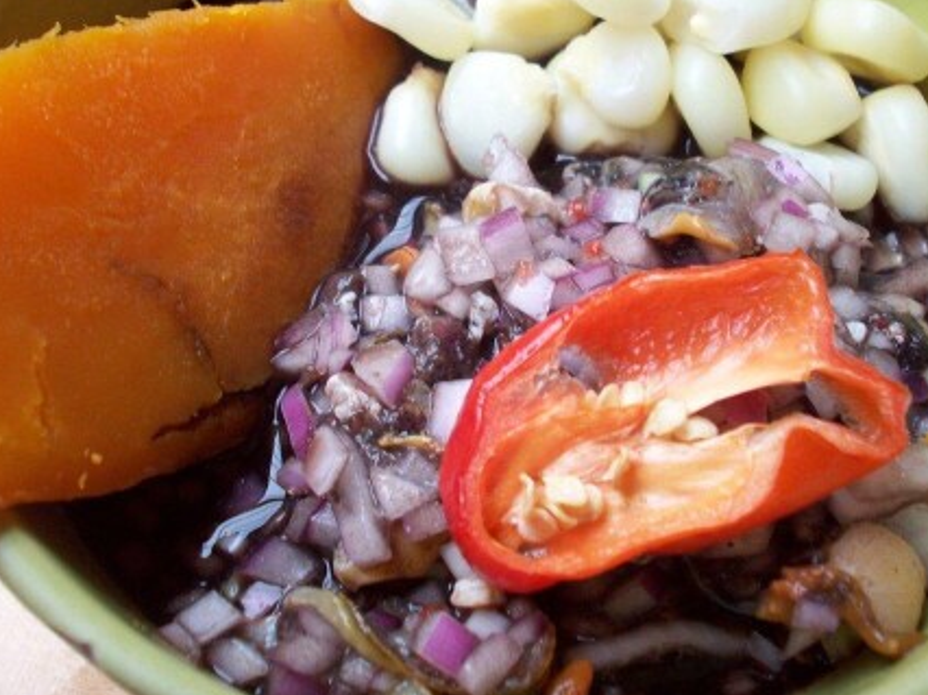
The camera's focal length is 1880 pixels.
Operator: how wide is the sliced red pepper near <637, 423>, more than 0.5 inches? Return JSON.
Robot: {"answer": true}
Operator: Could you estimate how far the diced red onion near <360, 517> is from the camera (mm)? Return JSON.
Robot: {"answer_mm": 195}
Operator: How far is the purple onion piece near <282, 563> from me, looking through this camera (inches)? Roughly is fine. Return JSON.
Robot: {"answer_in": 8}
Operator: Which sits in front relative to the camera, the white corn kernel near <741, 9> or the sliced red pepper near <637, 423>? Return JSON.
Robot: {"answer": "sliced red pepper"}
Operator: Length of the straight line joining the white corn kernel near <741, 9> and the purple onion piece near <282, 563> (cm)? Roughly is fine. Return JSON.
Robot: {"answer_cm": 8}
